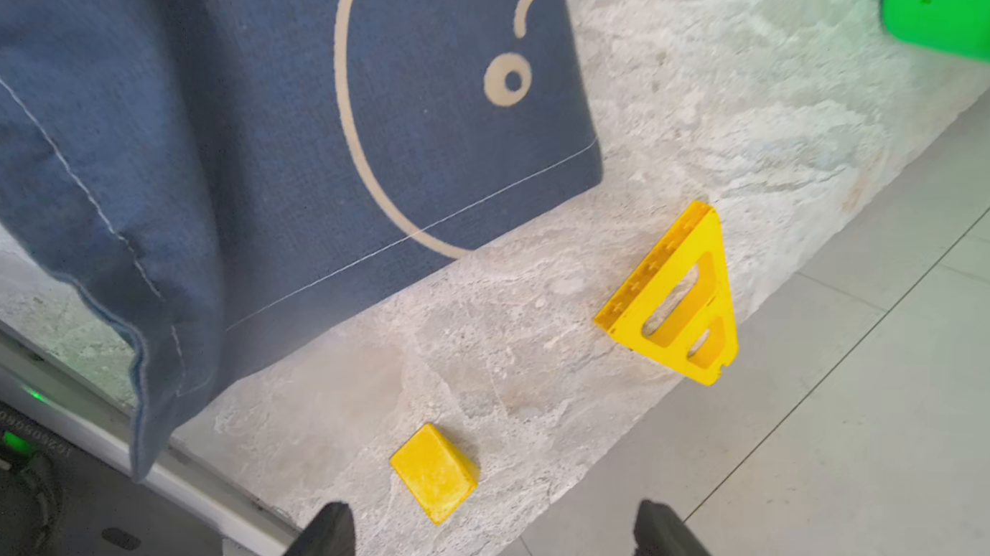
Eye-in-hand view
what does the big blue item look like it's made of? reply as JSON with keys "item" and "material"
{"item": "big blue item", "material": "woven fabric"}
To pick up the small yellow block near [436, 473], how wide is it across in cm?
around 4.4 centimetres
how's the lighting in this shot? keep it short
bright, a bit washed out
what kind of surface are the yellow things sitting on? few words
grey-white stone-look surface
